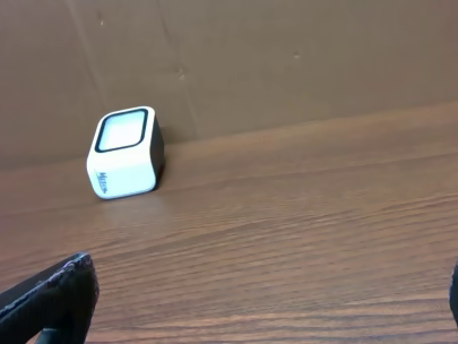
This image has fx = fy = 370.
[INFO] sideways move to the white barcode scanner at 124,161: Left: 8 in.
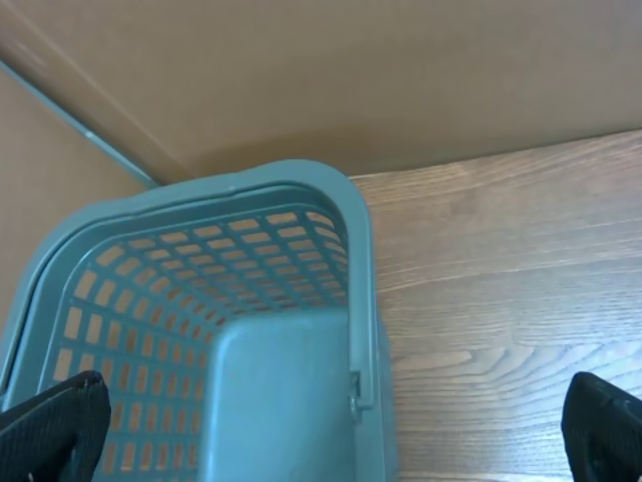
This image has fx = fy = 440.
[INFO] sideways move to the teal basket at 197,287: Left: 6 in.
